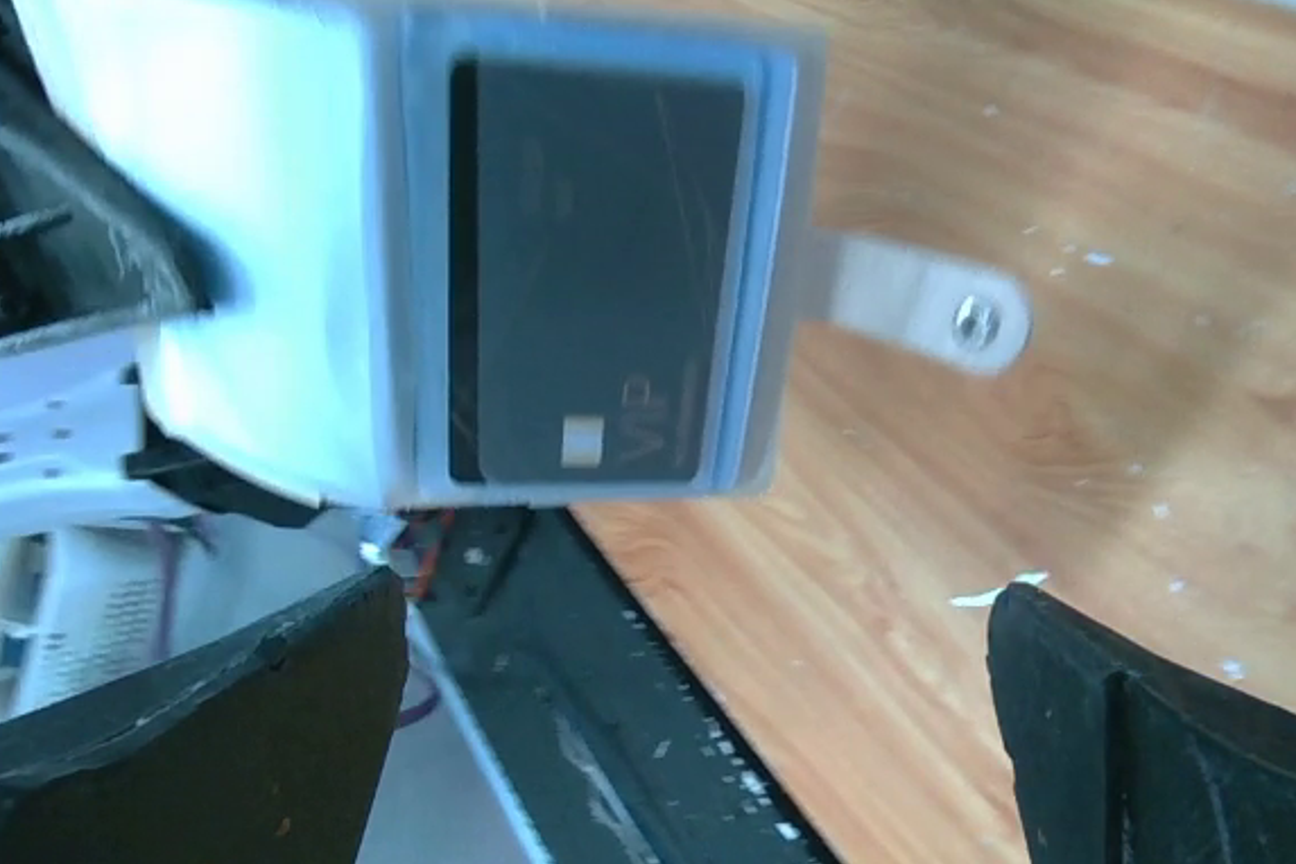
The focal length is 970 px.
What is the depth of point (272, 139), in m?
0.16
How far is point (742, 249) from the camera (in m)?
0.19
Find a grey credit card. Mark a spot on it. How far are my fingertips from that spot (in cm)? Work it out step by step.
Where the fingertips would meet: at (695, 591), depth ≈ 14.9 cm
Grey credit card: at (593, 152), depth ≈ 17.2 cm
Ahead = object depth − fingertip depth = 17.2 − 14.9 = 2.3 cm
Right of the fingertips ≈ -1.9 cm
Down from the fingertips ≈ -7.5 cm
Total distance = √(ahead² + right² + down²) = √(2.3² + (-1.9)² + (-7.5)²) = 8.1 cm
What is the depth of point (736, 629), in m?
0.38
